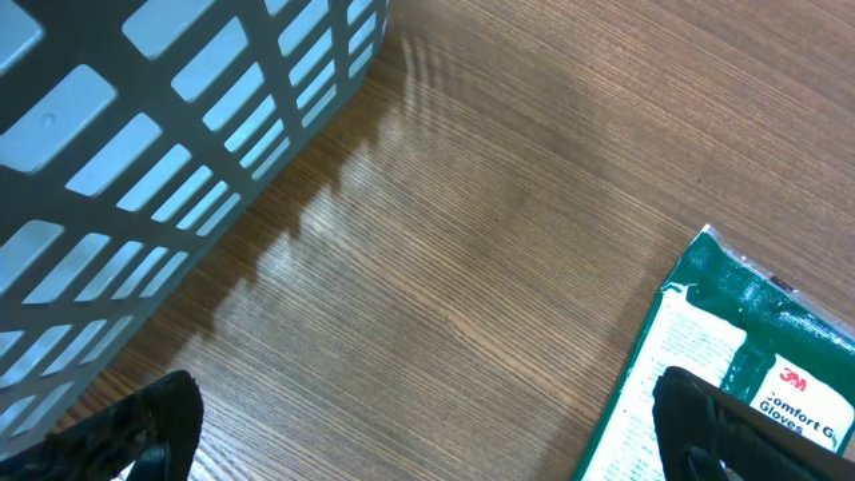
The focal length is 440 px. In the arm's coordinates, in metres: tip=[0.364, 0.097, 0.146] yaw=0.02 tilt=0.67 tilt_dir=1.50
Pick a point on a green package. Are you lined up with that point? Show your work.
Green package: at (735, 328)
Where the gripper would land if lowered straight down: (408, 357)
Gap right in the picture ≈ 0.195 m
Gap up in the picture ≈ 0.017 m
Picture right, in the arm's axes = (cos(yaw), sin(yaw)) = (cos(0.02), sin(0.02)) = (1.000, 0.020)
Picture up, in the arm's axes = (-sin(yaw), cos(yaw)) = (-0.020, 1.000)
Move = gap right × picture right + gap up × picture up = 0.195 × (1.000, 0.020) + 0.017 × (-0.020, 1.000) = (0.195, 0.021) m
Target = tip + move = (0.364, 0.097) + (0.195, 0.021) = (0.559, 0.118) m
Length of the move = √(0.195² + 0.021²) = 0.196 m
Lined up (within 0.02 m)? 0.196 ≥ 0.02, so no
